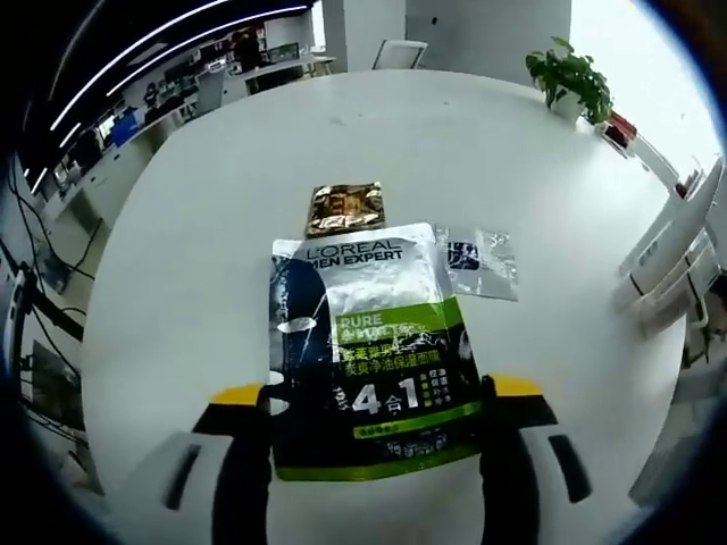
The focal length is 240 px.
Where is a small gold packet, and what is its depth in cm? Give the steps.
Location: (342, 209)
Edge pixels: (309, 213), (382, 203)
Size in pixels = √((382 − 309)² + (213 − 203)²) = 74 px
Real size ≈ 6.2 cm
Distance = focal length × real size ÷ size in pixels = 240 × 6.2 ÷ 74 = 20.1 cm
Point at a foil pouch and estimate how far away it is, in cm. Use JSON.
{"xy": [372, 352], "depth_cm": 12.8}
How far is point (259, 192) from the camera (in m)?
0.22
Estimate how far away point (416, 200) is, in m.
0.20
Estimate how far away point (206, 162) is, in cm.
29.4
